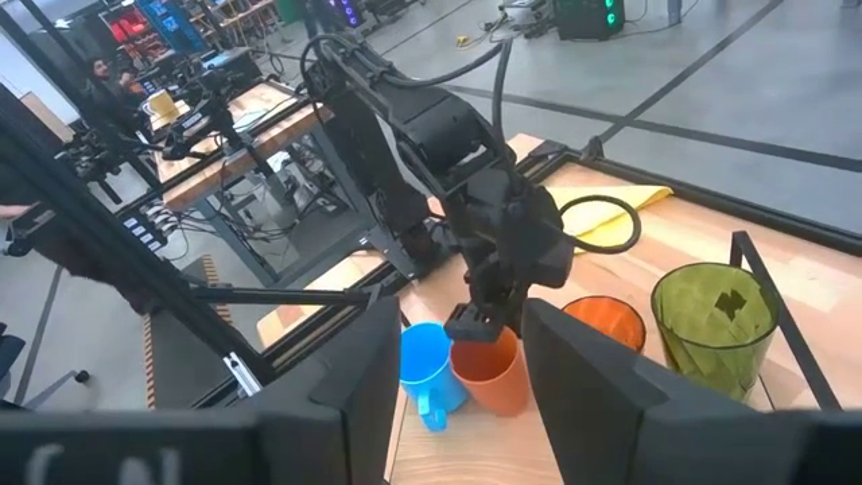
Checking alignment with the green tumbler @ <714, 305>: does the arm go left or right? right
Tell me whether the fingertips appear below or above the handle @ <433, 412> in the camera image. above
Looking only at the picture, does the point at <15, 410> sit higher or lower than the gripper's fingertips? lower
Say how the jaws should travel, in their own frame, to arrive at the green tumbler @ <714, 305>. right 9.6 inches / down 5.3 inches / forward 10.0 inches
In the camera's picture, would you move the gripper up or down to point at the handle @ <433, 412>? down
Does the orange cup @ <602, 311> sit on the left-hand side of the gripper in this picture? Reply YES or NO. NO
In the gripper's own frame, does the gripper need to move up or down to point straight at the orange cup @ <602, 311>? down
